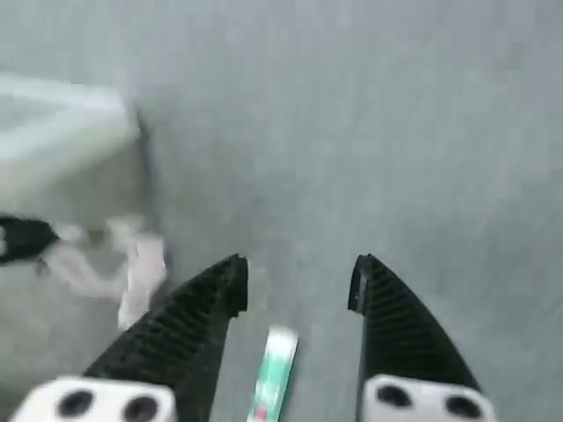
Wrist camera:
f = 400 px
The range from the camera to the green-and-white stick located at [274, 370] is 0.269 m.
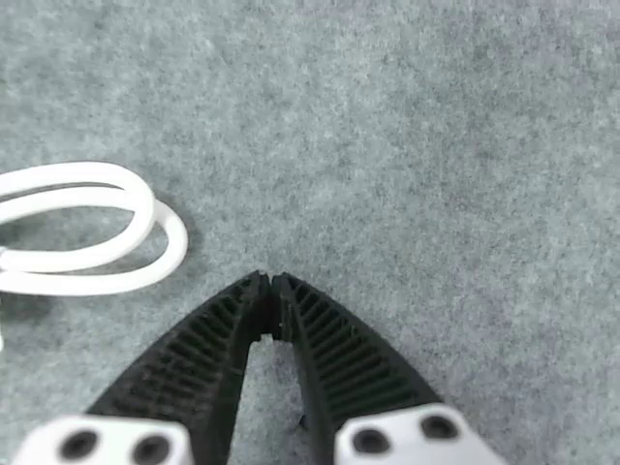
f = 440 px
The range from the camera to the strap located at [88, 174] is 0.121 m.
